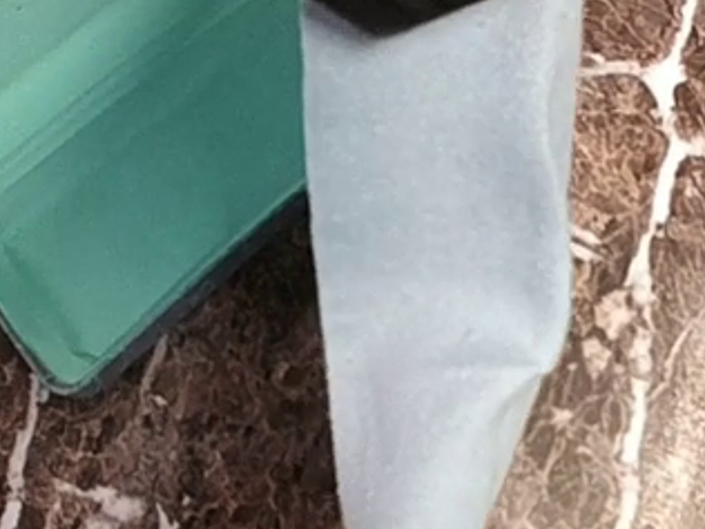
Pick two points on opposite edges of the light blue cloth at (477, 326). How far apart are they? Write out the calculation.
Real size ~ 3.2 cm
Edges: (324, 326), (565, 326)
Apparent size = 565 - 324 = 241 px
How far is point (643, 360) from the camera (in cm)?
21.1
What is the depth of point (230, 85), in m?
0.228
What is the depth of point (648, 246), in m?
0.220
